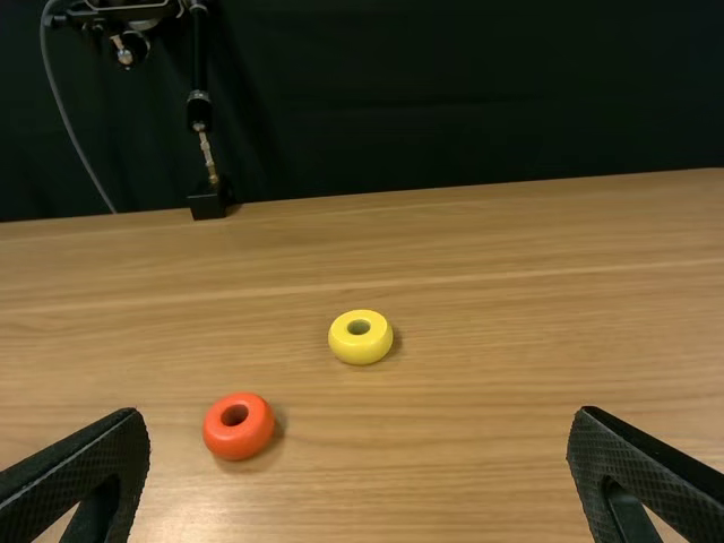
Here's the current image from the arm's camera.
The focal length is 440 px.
camera depth of the point at (488, 345): 33.2 centimeters
est. distance the point at (122, 373) to the point at (488, 345): 28.7 centimeters
the point at (17, 293) z-depth: 47.1 centimeters
measured depth of the point at (614, 178): 57.9 centimeters
